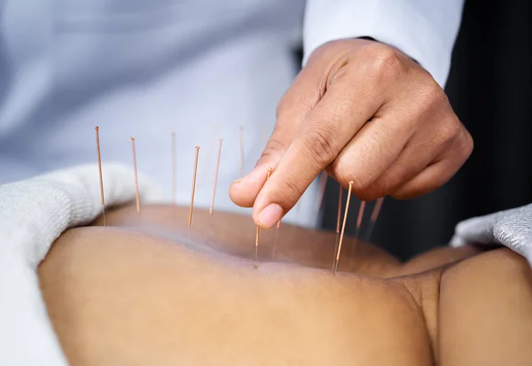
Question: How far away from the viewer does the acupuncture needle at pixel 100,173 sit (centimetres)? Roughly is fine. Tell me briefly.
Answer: The acupuncture needle at pixel 100,173 appears at a camera distance of 37 centimetres.

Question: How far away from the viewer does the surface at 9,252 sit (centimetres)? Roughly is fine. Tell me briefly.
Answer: The surface at 9,252 appears at a camera distance of 29 centimetres.

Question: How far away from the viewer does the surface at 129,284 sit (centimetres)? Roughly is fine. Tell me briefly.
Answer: The surface at 129,284 appears at a camera distance of 29 centimetres.

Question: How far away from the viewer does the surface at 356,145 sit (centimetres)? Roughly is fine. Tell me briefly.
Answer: The surface at 356,145 appears at a camera distance of 36 centimetres.

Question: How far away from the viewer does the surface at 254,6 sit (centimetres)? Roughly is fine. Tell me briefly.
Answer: The surface at 254,6 appears at a camera distance of 54 centimetres.

